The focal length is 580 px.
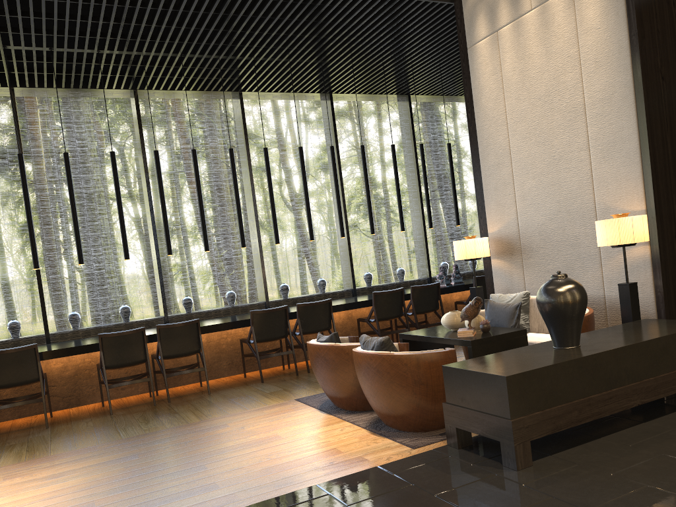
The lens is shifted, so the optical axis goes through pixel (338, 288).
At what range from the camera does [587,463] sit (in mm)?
3146

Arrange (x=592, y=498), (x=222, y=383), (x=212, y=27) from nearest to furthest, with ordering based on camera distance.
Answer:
(x=592, y=498) < (x=212, y=27) < (x=222, y=383)

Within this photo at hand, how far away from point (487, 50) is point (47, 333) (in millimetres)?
6268

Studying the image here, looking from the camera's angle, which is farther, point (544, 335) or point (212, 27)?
point (212, 27)

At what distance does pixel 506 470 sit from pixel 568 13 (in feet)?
13.5

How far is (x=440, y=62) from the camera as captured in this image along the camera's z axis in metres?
8.44

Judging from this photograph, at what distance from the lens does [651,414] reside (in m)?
3.81

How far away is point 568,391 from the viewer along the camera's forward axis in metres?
3.35

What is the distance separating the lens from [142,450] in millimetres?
4471

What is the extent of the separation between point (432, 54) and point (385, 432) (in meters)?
5.87

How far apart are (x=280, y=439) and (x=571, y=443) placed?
2.01m

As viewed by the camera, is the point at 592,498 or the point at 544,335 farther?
the point at 544,335

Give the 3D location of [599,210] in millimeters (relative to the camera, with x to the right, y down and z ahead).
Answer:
(2305, -680, 5147)

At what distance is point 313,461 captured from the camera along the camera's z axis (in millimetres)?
3744

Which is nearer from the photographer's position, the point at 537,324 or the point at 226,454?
the point at 226,454

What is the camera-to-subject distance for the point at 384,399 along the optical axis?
4.04 m

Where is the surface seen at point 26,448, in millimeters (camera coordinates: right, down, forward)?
(-2645, 1363, 4966)

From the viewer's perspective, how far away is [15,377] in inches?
222

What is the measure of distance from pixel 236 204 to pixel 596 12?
4448 millimetres

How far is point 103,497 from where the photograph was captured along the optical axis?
3.56 meters

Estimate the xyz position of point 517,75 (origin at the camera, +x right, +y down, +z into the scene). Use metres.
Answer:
(1.78, -2.10, 5.79)

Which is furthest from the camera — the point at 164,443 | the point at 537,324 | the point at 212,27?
the point at 212,27

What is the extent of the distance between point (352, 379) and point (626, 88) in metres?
3.25
